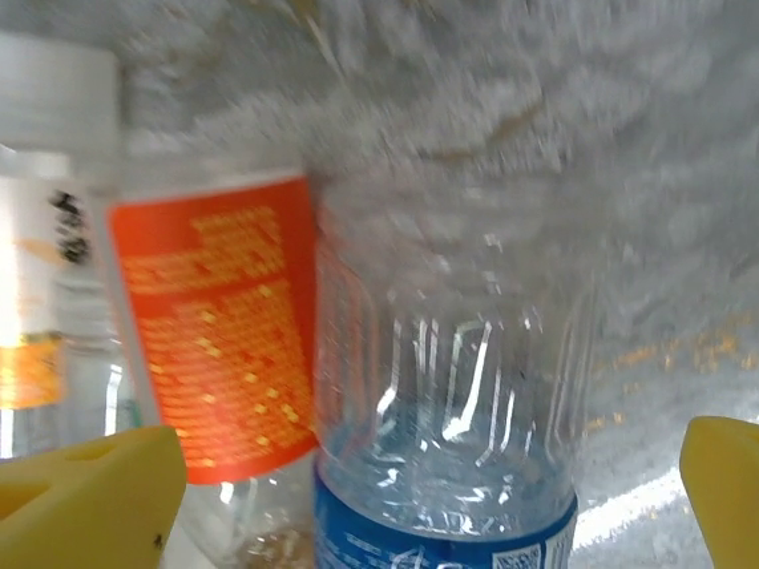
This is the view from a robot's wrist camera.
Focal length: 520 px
Toward the orange label at [219, 266], the white cap at [57, 84] needs a camera-frame move of 73 millimetres to the right, 59 millimetres down and 47 millimetres back.
Horizontally in the image, the orange label is, relative to the bottle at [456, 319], to the left.
Sliding the bottle over to the white cap at [57, 84] would move it in the image in this vertical direction: up.
